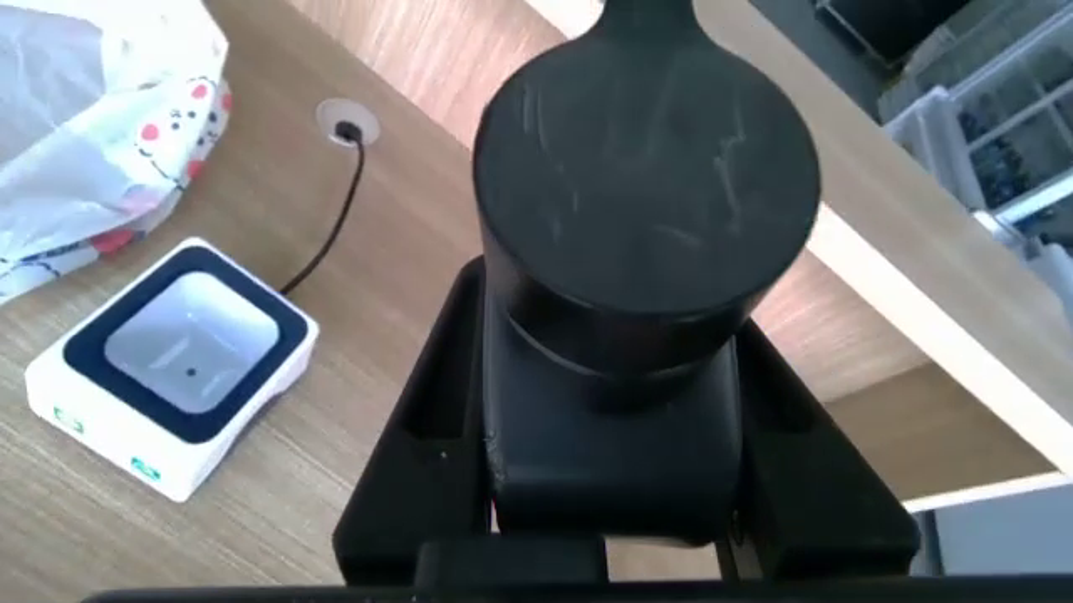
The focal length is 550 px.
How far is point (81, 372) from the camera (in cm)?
27.7
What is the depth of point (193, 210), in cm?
39.2
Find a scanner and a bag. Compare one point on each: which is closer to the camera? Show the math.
Scanner: pixel (176, 359), depth ~ 30.8 cm
Bag: pixel (101, 118), depth ~ 34.5 cm
Depths: 30.8 < 34.5
Closer to the camera: scanner
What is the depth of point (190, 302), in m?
0.326
